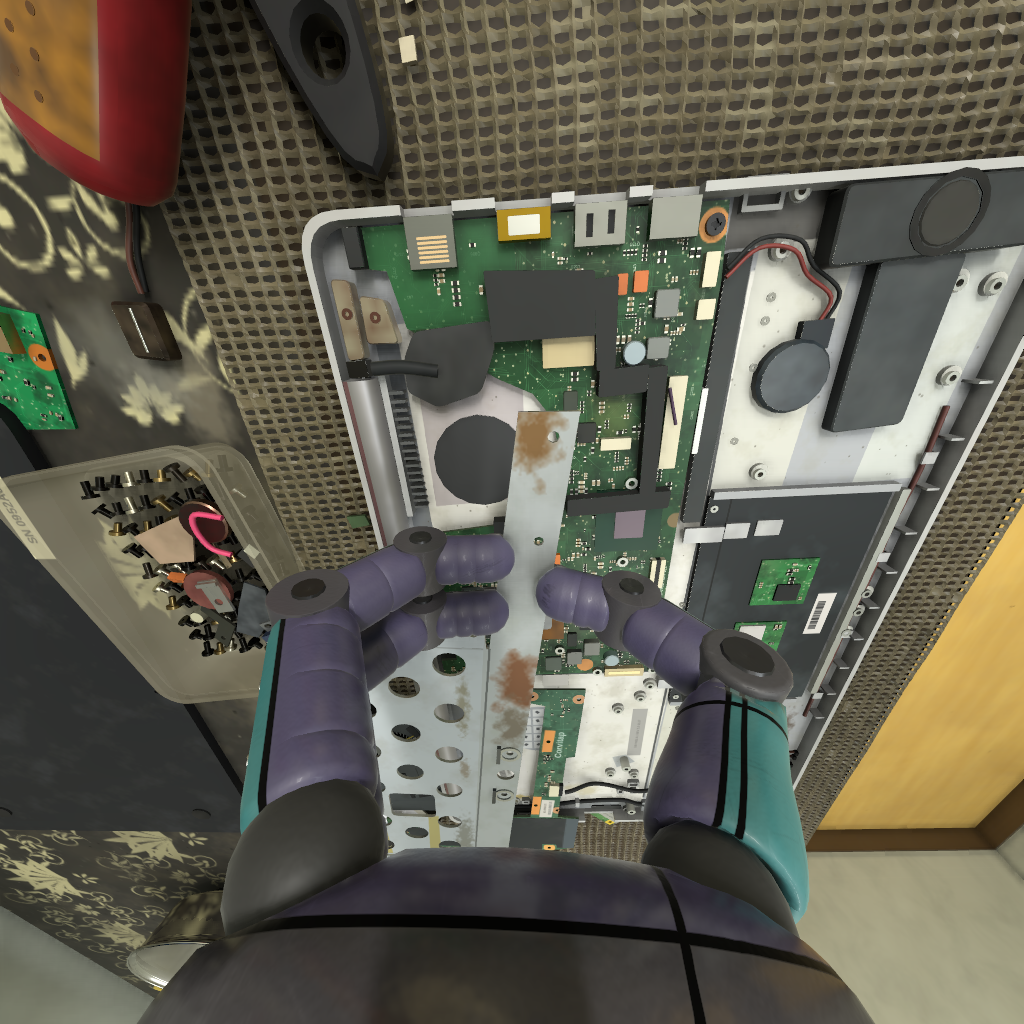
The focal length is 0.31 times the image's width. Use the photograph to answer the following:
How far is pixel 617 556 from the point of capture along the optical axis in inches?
5.57

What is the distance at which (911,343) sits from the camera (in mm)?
106

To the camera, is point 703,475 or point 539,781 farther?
point 539,781

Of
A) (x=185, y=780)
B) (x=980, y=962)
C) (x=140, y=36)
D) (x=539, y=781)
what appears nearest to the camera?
(x=140, y=36)

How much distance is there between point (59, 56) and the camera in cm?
7.3

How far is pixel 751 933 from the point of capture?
0.03m

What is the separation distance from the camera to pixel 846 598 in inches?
6.03

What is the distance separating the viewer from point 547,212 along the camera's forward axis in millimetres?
92

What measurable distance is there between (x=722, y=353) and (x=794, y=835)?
113 millimetres

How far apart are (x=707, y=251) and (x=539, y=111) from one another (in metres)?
0.06

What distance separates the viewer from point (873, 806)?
164.1cm

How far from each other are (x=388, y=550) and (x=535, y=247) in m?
0.09

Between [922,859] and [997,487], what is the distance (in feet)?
8.91

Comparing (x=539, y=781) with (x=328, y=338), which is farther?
(x=539, y=781)

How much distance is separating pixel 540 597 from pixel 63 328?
0.588 feet

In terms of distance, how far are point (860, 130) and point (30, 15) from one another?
188 mm

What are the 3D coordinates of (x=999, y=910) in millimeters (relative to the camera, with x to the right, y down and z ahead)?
(1979, 1618, 1483)

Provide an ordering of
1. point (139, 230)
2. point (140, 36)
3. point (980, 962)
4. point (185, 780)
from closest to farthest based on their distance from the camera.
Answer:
point (140, 36) < point (139, 230) < point (185, 780) < point (980, 962)

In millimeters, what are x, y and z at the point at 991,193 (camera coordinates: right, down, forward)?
(117, -78, 89)

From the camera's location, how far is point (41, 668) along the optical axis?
188 mm

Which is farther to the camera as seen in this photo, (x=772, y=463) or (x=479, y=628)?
(x=772, y=463)

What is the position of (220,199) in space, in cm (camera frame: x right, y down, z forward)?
(-8.4, -9.0, 10.6)

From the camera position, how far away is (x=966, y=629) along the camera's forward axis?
3.834ft
